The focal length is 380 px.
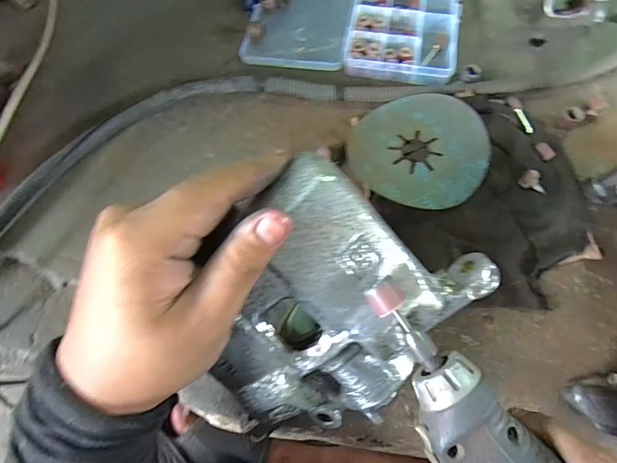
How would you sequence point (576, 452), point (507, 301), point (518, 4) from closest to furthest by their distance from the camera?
point (576, 452) < point (507, 301) < point (518, 4)

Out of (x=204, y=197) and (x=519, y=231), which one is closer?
(x=204, y=197)

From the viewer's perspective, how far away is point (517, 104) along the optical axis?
332mm

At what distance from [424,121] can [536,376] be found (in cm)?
20.8

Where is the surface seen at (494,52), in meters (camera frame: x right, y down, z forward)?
(0.179, -0.172, 0.361)

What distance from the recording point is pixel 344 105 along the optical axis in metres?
0.344

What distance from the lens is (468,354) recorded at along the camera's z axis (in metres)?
0.261

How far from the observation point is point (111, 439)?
0.147m

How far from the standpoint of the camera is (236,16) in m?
0.388

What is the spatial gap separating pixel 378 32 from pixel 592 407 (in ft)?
1.093

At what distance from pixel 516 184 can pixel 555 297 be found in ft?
0.295

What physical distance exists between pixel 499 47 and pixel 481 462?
363 millimetres

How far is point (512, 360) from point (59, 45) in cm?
48.4

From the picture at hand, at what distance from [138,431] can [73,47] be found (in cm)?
37.9

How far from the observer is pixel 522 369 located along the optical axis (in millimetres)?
256

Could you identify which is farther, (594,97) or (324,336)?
(594,97)

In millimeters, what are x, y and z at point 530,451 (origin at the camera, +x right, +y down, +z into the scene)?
(86, 85, 146)

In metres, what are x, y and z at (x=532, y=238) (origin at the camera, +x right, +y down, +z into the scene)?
(0.165, 0.005, 0.278)

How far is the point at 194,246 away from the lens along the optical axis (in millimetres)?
146

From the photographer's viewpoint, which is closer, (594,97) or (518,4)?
(594,97)

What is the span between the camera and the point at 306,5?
385 millimetres

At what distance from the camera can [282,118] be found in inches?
13.37

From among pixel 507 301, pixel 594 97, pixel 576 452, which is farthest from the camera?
pixel 594 97
